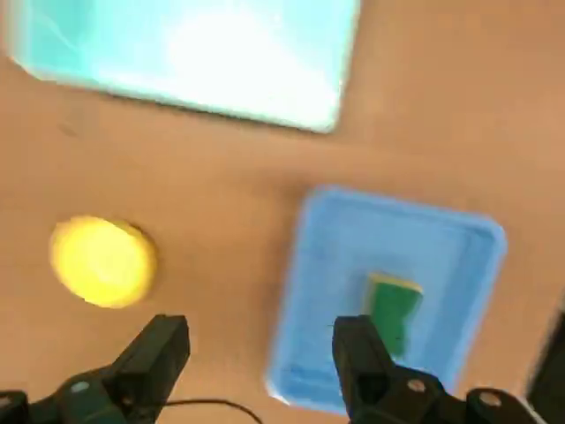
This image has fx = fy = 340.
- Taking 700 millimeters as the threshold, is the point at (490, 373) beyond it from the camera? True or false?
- False
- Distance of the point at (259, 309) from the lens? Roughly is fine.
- 502 millimeters
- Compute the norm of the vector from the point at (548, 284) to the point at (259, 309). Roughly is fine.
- 411 millimeters
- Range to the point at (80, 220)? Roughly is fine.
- 478 millimeters
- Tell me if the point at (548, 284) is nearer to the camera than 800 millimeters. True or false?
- True
